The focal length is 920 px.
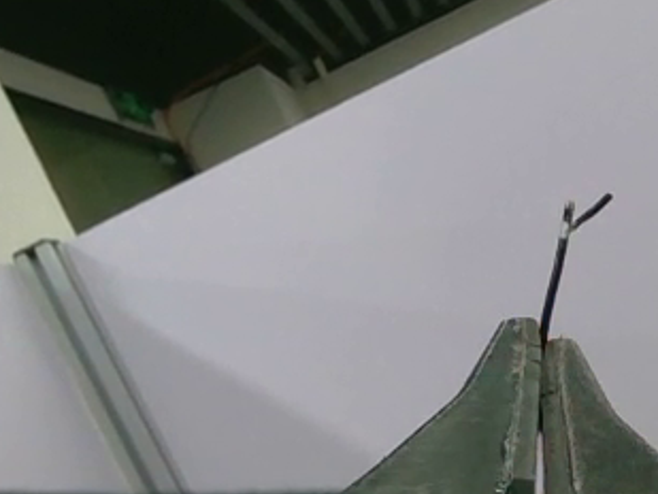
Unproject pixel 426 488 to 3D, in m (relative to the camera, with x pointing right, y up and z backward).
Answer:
(0.009, -0.022, -0.082)

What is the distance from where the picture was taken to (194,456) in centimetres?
82.2

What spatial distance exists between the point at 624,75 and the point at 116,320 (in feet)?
1.571

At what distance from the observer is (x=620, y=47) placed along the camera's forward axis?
0.754 metres

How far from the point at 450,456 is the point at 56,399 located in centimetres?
72.3

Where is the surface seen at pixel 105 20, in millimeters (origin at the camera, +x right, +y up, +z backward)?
(-727, 770, -3358)

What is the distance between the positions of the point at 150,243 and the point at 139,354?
0.094 meters

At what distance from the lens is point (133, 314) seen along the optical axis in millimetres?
834

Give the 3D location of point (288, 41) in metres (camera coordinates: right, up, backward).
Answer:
(-0.149, 0.868, -4.019)

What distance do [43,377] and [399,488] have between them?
731 millimetres

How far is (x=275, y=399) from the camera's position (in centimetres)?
80.9

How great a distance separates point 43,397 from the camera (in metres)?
0.763

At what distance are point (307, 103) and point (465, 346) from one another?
12.144 feet

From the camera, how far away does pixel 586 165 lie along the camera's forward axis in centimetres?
75.9

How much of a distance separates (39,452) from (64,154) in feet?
8.676

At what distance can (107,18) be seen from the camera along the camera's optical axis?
3337 millimetres

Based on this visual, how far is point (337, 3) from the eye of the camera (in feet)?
12.615

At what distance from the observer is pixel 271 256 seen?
81.1 centimetres
